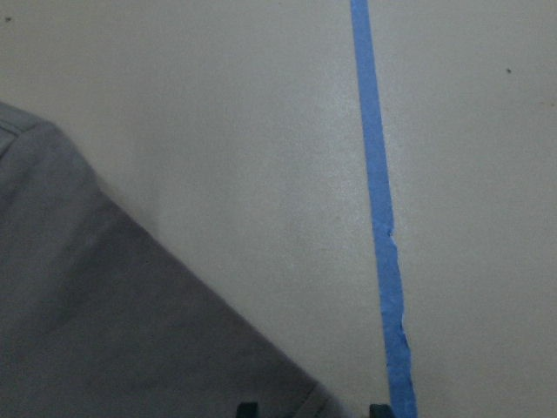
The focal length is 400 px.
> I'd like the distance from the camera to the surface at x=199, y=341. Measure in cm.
approximately 17.0 cm
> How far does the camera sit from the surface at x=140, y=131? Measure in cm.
approximately 21.3 cm
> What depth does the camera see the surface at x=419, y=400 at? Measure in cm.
approximately 15.8 cm
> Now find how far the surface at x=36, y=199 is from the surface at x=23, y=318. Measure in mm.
approximately 58 mm
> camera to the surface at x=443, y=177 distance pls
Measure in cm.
approximately 19.5 cm
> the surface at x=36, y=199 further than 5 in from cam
yes
